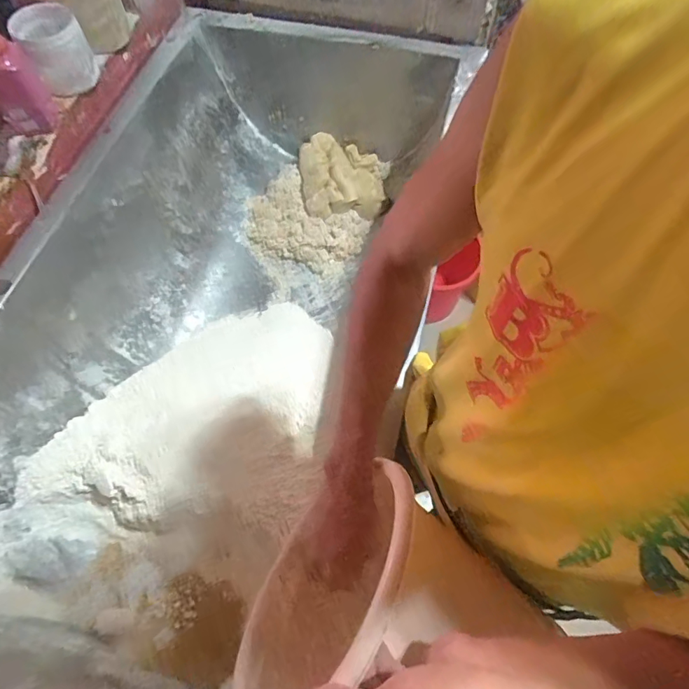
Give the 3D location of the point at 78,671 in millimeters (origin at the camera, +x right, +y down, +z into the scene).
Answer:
(-384, 471, 638)

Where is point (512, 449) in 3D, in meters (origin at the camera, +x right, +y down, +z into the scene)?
(0.116, 0.072, 0.306)

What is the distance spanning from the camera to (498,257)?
25.7 centimetres

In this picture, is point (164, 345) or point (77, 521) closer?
point (77, 521)

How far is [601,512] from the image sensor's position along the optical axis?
0.262 metres

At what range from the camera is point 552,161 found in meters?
0.218

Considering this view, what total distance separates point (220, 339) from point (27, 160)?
0.495 metres

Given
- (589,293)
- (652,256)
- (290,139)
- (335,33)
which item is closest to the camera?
(652,256)

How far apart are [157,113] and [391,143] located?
1.926 feet

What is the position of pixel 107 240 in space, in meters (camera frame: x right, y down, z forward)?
(-0.478, -0.210, 0.891)

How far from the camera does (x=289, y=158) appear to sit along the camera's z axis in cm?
125.1

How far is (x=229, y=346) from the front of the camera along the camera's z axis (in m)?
1.060

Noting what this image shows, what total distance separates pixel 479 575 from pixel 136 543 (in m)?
0.691

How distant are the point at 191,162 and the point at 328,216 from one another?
35.0cm

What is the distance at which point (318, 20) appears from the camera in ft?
3.229

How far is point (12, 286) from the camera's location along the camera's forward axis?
72.2 centimetres

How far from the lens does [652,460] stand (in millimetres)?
215

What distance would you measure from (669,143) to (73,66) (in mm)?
999

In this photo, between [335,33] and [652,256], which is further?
[335,33]

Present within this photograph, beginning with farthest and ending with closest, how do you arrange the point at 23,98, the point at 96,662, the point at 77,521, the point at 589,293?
the point at 77,521, the point at 23,98, the point at 96,662, the point at 589,293

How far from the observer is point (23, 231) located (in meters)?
0.773

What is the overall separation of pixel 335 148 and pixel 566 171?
1020mm

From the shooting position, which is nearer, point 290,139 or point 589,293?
point 589,293
